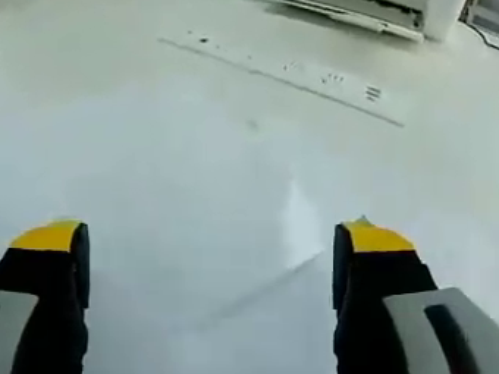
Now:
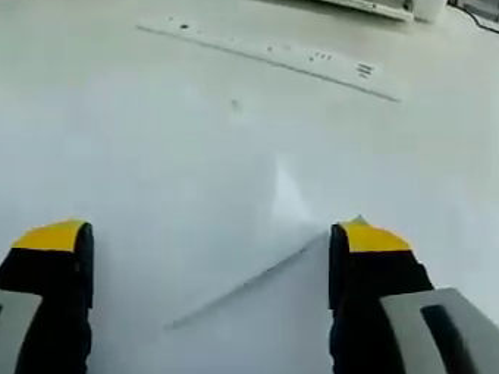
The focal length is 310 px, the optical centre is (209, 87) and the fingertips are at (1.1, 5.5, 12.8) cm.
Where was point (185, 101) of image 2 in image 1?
[203, 121]
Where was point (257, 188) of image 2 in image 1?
[271, 207]
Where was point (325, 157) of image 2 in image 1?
[333, 180]
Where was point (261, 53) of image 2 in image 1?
[277, 72]
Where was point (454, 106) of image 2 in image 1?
[456, 132]
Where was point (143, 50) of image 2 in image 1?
[159, 63]
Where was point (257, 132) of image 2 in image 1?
[270, 152]
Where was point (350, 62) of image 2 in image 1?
[360, 84]
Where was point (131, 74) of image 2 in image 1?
[150, 90]
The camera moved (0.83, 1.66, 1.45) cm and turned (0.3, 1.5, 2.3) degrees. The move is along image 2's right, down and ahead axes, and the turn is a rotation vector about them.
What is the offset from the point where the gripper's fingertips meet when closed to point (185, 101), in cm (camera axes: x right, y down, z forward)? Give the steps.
Same point in image 1: (203, 121)
Lens distortion: small
Without the rotation = (203, 121) rotated by (-0.3, -1.5, -2.3) degrees = (196, 123)
Shift in y = 123 - 101 = 22 px
Pixels from centre = 123 - 87 = 36 px
Depth = (focal length × move down - pixels from centre × move ahead) / shift = (310 × 1.66 - 36 × 1.45) / 22 = (514.6 - 52.2) / 22 = 462.4 / 22 = 21.0 cm
Right of the camera = (x - centre x) × depth / focal length = (185 - 209) × 21.0 / 310 = -1.6 cm
Down from the camera = (y - centre y) × depth / focal length = (101 - 87) × 21.0 / 310 = 0.9 cm
Offset = (right, down, depth) - fingertips = (-1.6, 0.9, 21.0) - (1.1, 5.5, 12.8) = (-2.7, -4.6, 8.2) cm
Would the fingertips close on that exact spot? no
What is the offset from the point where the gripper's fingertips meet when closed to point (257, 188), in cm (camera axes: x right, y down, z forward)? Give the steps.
Same point in image 1: (271, 207)
Lens distortion: too large to triangulate
Estimated depth ≈ 14.6 cm
Right of the camera ≈ 2.4 cm
Down from the camera ≈ 5.0 cm
Offset = (right, down, depth) - fingertips = (2.4, 5.0, 14.6) - (1.1, 5.5, 12.8) = (1.3, -0.5, 1.8) cm
Would the fingertips close on that exact spot? no
